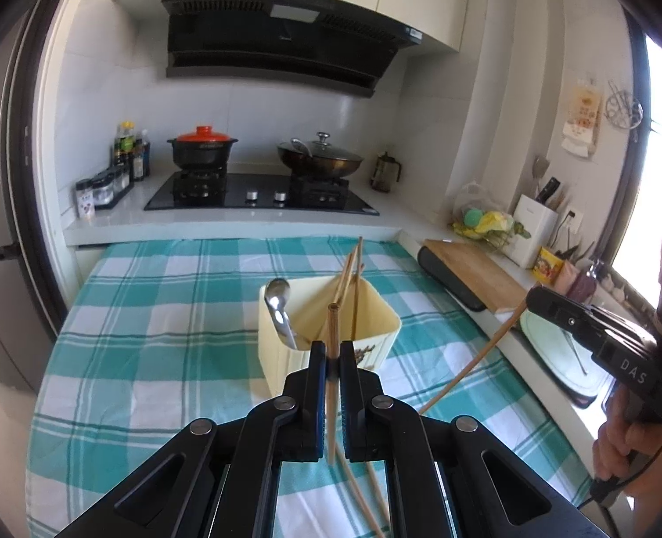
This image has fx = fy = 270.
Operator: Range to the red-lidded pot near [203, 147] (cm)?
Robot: 71.7 centimetres.
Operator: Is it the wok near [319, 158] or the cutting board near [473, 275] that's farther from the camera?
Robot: The wok, it's more distant.
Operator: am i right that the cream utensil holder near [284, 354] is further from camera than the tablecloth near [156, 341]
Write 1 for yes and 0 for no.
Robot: 0
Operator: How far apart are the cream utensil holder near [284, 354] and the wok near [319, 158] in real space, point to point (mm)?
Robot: roughly 692 millimetres
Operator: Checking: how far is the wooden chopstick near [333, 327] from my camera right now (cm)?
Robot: It's 14.0 centimetres away.
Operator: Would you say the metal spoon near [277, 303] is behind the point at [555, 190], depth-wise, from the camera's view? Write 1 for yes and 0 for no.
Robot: 0
